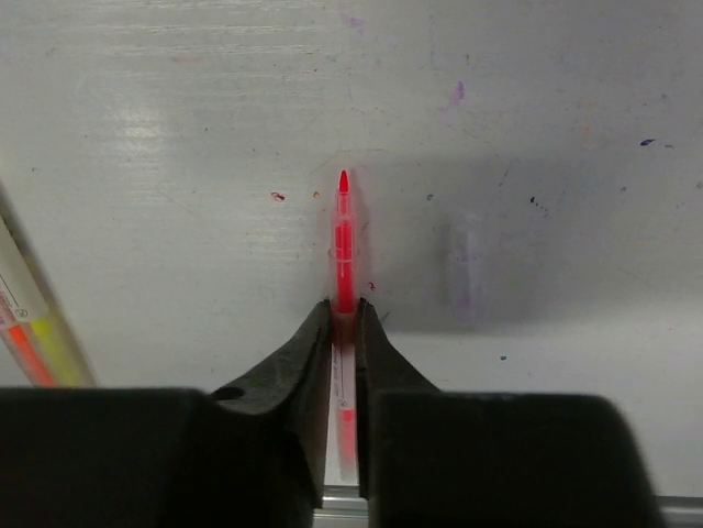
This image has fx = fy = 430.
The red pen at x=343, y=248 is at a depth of 13.5 cm.
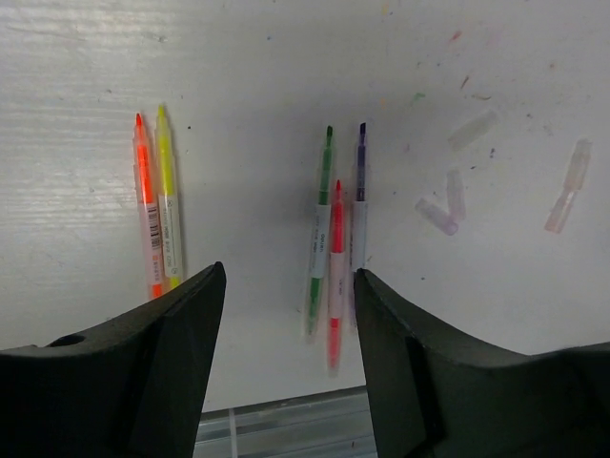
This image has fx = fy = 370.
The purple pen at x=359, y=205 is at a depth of 23.7 cm.
